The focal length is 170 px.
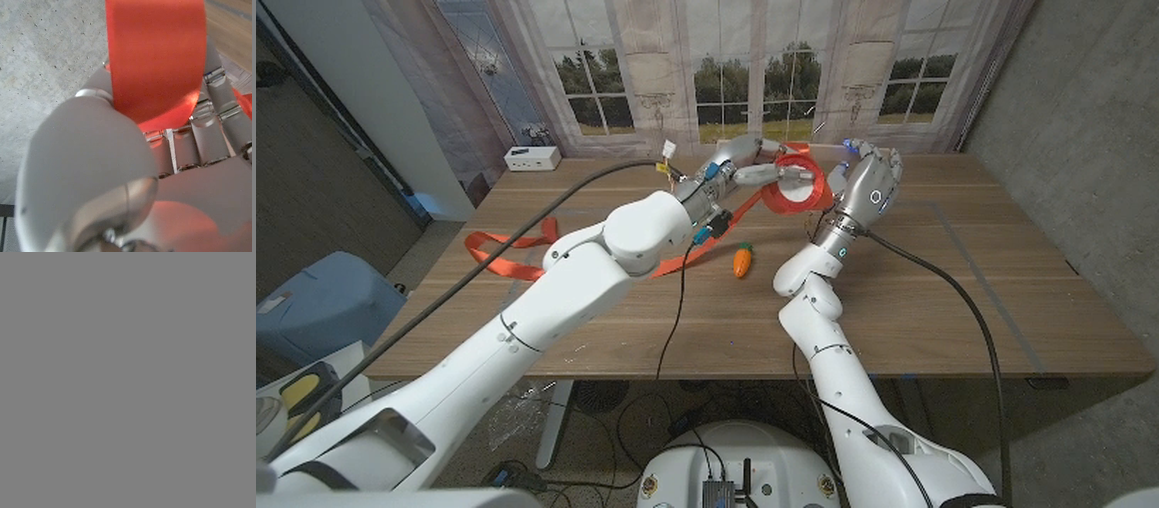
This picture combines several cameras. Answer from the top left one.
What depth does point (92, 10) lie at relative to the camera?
2.285 ft

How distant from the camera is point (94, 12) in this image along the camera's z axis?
70.3 centimetres

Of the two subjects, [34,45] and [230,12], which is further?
[34,45]

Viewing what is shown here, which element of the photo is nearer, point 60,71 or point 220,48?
point 220,48

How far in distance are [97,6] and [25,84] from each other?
424 mm

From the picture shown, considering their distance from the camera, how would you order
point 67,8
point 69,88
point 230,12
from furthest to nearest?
point 69,88 → point 67,8 → point 230,12

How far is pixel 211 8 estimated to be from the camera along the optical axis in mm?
564

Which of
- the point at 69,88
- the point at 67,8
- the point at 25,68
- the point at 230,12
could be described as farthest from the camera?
the point at 69,88

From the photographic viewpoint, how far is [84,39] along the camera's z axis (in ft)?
2.474

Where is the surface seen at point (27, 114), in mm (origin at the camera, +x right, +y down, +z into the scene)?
(-461, -50, 901)

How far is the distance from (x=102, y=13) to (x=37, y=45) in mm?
277

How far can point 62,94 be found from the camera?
2.888ft

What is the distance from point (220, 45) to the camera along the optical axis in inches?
26.44

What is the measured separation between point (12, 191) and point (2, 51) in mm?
865

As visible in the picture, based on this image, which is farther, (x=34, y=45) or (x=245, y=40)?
(x=34, y=45)

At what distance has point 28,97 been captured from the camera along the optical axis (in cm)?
84.6

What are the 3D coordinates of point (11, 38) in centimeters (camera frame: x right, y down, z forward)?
(-40.3, -28.7, 68.8)

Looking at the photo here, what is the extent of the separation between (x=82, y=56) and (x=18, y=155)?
2.099 ft

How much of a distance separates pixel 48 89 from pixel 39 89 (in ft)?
0.118

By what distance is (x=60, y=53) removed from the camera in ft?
2.502

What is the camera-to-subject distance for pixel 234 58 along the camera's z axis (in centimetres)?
63.4

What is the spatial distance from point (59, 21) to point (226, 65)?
0.693 metres

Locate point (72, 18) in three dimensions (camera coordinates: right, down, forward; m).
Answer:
(-0.197, -0.376, 0.693)
